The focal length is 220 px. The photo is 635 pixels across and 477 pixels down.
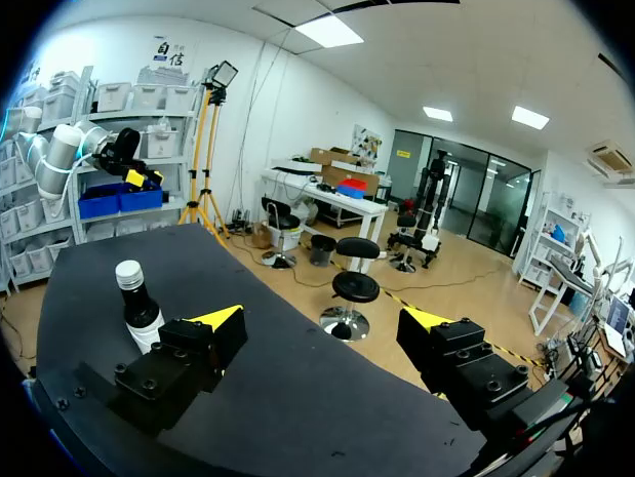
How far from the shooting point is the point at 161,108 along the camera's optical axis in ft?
3.988

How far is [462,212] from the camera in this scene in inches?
166.69

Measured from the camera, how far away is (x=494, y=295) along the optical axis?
203.5cm

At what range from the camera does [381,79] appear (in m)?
2.600

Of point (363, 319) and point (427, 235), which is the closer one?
point (363, 319)

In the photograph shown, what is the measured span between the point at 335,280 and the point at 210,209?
183.0cm

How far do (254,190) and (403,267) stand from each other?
214.4 centimetres

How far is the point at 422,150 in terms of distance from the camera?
4577 mm

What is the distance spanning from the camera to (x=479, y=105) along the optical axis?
2.093 meters

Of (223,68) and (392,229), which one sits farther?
(392,229)

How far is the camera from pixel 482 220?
391.2 cm

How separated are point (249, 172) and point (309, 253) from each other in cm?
128.4

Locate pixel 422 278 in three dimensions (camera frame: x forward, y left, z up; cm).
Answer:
(230.6, -122.8, -47.1)

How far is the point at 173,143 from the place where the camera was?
1.369 m

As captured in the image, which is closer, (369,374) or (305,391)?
(305,391)

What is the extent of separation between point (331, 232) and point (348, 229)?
38.0 cm

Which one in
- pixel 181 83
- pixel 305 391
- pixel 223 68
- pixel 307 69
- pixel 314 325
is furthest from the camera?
pixel 307 69

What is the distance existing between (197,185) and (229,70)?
1285 millimetres

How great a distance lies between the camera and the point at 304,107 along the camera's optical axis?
2727 millimetres

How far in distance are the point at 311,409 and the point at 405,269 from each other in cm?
243.8

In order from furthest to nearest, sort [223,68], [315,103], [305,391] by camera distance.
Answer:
[315,103]
[223,68]
[305,391]

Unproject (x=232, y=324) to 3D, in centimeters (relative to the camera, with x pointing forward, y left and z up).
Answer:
(9.9, 4.4, -4.4)

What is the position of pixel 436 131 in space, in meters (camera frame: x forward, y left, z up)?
(4.190, -2.848, 2.592)
